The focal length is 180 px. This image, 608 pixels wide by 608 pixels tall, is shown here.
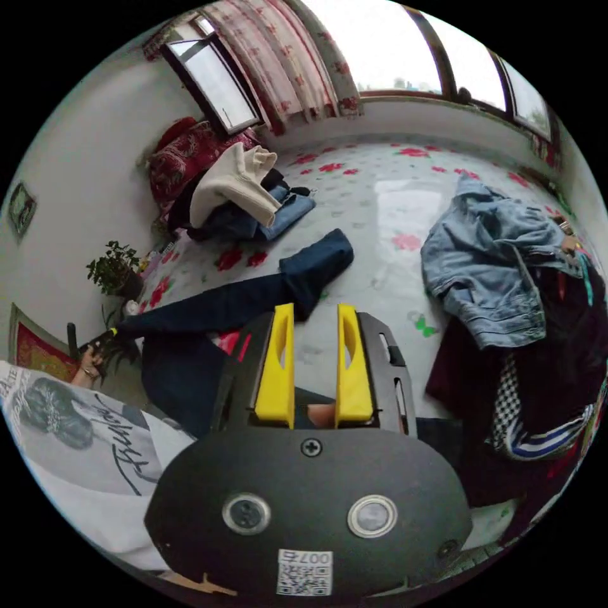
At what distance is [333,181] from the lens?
74.8 cm

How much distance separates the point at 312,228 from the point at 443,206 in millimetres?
497

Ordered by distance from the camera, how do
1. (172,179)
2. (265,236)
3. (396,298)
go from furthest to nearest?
(172,179)
(265,236)
(396,298)

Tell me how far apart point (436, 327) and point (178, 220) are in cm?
112.5

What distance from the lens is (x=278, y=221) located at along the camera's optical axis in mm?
579

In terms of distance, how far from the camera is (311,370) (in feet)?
1.19

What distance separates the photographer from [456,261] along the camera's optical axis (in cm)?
30.6

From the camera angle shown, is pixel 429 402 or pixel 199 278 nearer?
pixel 429 402

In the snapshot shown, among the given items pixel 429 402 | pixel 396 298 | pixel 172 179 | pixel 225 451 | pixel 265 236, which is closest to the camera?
pixel 225 451

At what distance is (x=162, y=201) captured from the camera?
103.4cm

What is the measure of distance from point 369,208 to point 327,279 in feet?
1.15

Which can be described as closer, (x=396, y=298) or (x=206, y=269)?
(x=396, y=298)

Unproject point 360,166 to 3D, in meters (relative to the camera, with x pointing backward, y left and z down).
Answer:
(-0.772, -0.295, -0.792)

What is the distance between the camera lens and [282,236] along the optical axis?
2.052 ft

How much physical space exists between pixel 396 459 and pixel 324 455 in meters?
0.02

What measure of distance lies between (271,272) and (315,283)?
188mm

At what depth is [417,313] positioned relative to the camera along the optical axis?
34.7 cm

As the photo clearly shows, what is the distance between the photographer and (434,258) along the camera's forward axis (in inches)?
14.39

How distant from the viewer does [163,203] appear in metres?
1.05

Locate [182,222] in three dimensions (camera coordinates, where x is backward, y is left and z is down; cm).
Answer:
(-72.9, 63.9, -45.7)

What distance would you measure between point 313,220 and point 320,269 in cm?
31.0

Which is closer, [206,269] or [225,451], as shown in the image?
[225,451]

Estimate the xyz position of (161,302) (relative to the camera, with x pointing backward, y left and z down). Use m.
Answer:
(-0.739, 0.732, -0.047)
